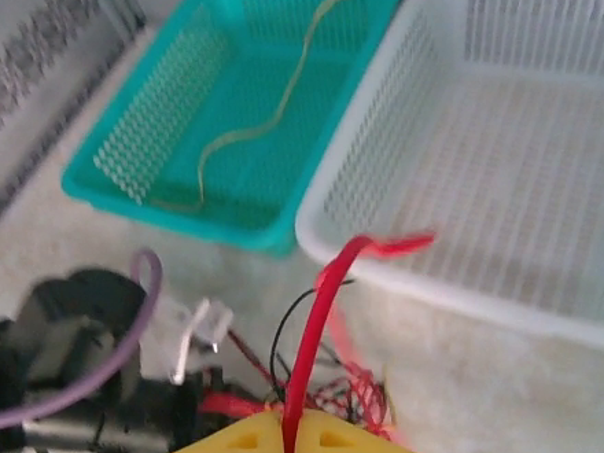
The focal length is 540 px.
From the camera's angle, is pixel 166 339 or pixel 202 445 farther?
pixel 166 339

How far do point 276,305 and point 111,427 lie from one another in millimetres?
212

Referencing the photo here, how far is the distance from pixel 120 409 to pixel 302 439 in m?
0.304

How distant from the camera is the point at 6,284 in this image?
2.044 feet

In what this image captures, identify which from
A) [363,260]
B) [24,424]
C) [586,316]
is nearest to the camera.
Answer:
[24,424]

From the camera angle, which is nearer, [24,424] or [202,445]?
[202,445]

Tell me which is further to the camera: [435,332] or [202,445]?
[435,332]

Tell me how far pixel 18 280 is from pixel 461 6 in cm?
58.0

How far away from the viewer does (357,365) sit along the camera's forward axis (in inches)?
18.45

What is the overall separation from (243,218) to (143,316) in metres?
0.269

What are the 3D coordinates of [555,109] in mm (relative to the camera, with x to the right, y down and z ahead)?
(254, -118, 552)

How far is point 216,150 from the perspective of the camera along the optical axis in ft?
2.105

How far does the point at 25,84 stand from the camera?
2.462ft

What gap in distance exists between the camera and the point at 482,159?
54.2 cm

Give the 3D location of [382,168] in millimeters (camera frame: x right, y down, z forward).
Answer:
(77, -56, 526)

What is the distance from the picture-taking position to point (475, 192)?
52.4cm

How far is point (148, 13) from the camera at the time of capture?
0.865 meters

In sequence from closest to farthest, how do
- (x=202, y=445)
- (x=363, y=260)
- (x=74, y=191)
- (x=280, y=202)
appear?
(x=202, y=445), (x=363, y=260), (x=74, y=191), (x=280, y=202)

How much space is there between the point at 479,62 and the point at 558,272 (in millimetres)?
256

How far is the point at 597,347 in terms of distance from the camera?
433 millimetres

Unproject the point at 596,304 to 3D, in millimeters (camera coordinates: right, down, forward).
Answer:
(235, 62, 437)

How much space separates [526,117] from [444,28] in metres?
0.127

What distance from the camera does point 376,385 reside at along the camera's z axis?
18.08 inches
